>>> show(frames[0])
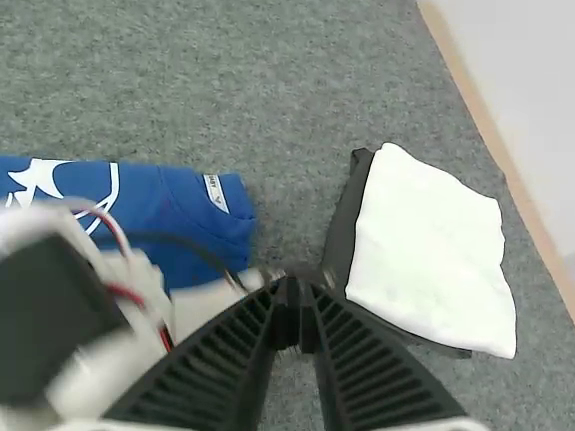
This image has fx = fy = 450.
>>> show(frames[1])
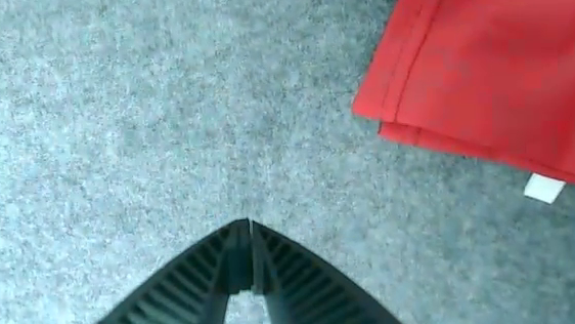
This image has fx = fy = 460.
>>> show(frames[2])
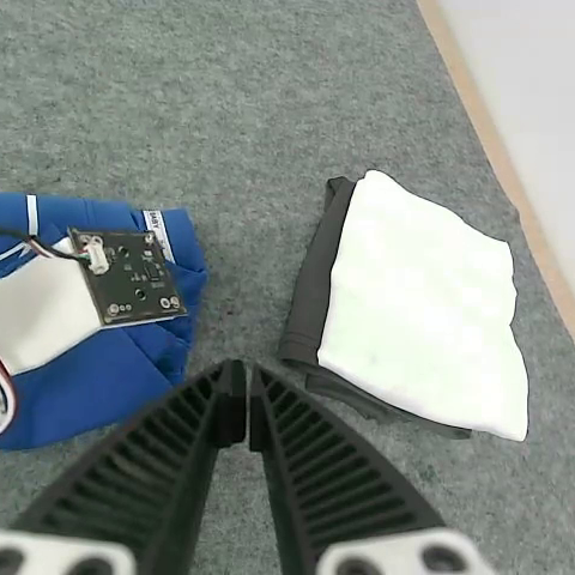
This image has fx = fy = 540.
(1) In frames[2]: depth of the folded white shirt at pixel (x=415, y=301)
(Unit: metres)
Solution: 0.377 m
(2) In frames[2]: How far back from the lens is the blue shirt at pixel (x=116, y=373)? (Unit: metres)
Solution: 0.287 m
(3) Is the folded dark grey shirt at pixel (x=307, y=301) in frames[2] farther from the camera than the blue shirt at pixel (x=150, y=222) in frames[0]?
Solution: yes
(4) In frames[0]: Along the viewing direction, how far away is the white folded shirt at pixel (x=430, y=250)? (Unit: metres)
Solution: 0.391 m
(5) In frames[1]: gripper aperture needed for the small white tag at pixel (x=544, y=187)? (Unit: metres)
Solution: 0.016 m
